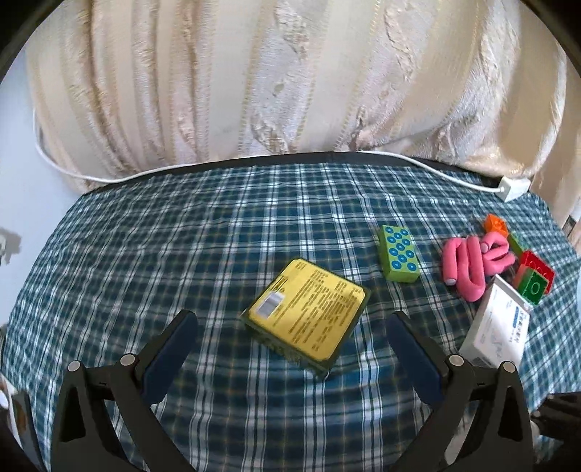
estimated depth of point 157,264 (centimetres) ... 20.6
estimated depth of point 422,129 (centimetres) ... 29.7
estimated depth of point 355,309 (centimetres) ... 13.7
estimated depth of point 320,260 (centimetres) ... 20.6
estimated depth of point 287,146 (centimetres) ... 36.6
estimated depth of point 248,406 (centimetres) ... 11.9
